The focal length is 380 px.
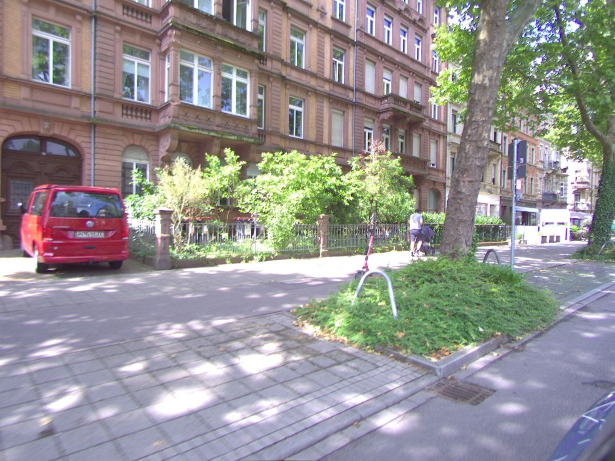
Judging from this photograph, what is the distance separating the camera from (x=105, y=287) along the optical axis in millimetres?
6866

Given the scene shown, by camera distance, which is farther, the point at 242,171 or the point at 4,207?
the point at 242,171

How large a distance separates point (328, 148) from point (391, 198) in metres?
6.30

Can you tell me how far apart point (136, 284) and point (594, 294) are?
9761 mm

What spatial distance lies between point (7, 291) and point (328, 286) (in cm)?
582

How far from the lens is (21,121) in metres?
12.2

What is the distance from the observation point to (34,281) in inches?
284

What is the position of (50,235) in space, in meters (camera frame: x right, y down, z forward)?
(-5.54, 0.10, 7.93)

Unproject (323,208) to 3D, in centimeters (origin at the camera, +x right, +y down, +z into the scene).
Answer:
(67, -92, 1606)

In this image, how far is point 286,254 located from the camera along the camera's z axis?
40.8 feet

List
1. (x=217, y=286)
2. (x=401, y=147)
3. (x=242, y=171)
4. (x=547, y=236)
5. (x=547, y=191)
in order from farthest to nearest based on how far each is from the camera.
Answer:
(x=547, y=191), (x=547, y=236), (x=401, y=147), (x=242, y=171), (x=217, y=286)

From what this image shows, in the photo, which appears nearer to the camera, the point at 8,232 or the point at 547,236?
the point at 8,232

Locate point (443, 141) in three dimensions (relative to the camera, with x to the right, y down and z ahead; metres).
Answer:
(11.24, -7.09, 32.22)

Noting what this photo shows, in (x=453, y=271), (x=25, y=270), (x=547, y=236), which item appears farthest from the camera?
(x=547, y=236)

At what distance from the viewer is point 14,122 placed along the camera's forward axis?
12054 millimetres

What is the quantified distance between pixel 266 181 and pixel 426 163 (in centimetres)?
1790

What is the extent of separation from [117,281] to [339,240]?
9694 mm

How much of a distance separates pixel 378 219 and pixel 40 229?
14478 millimetres

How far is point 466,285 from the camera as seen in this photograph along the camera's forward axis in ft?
18.8

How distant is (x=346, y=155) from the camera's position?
77.2ft

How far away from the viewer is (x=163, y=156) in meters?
15.1

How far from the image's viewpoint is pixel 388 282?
6.35 meters
